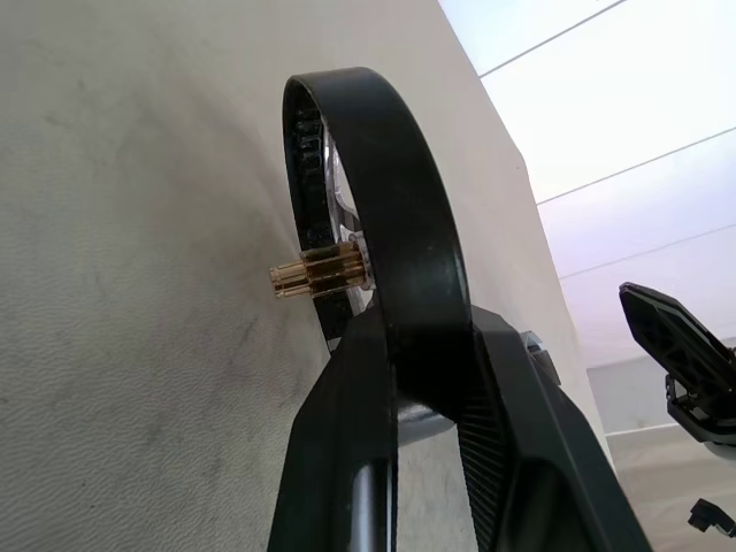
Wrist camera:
[request] quick q: the surface at (251, 338) farther from cam than the surface at (162, 374)?
[reply] yes
[request] depth from camera for the surface at (291, 221)
Roughly is fine. Tell me briefly.
[reply] Roughly 176 mm.
[request] What depth does the camera see the brass-coloured hub shaft near (321, 274) at? Roughly is fine. Tell me briefly.
[reply] Roughly 114 mm.
